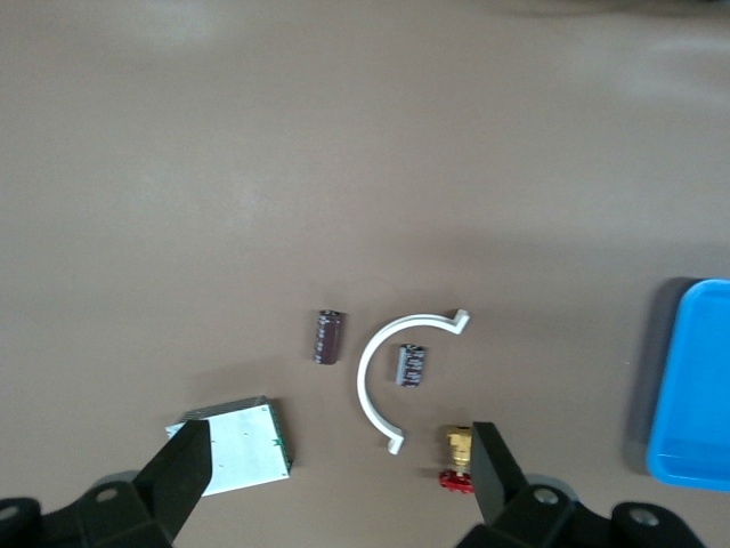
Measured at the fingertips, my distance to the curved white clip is 15.2 inches.
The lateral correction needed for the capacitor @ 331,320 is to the left.
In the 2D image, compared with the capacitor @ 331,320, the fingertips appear lower.
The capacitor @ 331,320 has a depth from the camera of 20.9 inches.
